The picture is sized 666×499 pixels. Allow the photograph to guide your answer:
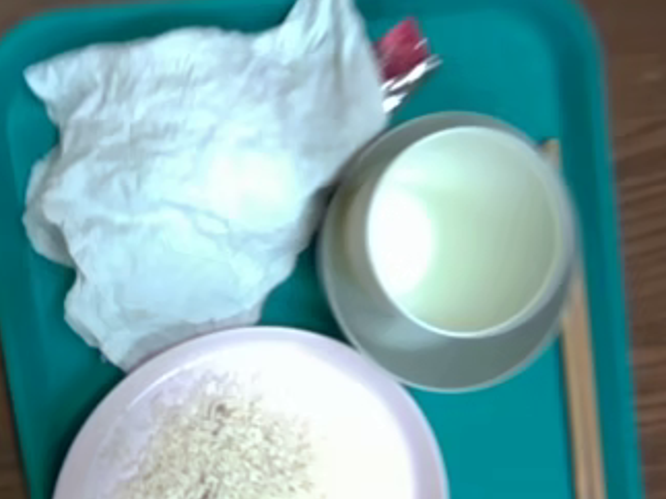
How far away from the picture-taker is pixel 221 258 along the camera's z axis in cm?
28.3

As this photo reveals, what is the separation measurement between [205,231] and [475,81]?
16.7cm

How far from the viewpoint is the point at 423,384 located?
0.303 m

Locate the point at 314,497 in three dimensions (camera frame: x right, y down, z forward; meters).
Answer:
(-0.009, 0.121, 0.321)

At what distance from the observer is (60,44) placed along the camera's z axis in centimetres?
28.4

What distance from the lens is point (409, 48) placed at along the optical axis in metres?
0.300

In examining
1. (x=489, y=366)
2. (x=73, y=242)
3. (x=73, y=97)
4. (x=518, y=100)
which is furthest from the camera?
(x=518, y=100)

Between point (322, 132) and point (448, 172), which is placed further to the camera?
point (322, 132)

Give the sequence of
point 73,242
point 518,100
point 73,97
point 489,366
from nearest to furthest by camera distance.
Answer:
point 73,242 → point 73,97 → point 489,366 → point 518,100

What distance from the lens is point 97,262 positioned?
0.259 m

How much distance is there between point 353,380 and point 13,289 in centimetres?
16.1

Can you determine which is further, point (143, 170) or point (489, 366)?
point (489, 366)

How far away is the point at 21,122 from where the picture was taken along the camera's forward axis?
283 millimetres

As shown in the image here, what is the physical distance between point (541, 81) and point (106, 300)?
247mm

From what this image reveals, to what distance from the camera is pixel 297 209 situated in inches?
11.28

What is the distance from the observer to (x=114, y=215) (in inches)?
10.16

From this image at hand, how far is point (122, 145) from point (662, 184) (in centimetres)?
29.7

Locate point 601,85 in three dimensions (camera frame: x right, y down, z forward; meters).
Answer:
(0.131, -0.081, 0.363)

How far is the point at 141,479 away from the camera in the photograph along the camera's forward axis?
0.956ft

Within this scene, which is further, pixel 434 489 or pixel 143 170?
pixel 434 489

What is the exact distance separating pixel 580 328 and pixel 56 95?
0.286 metres

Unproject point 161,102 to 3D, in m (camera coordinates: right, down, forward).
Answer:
(-0.070, -0.060, 0.268)
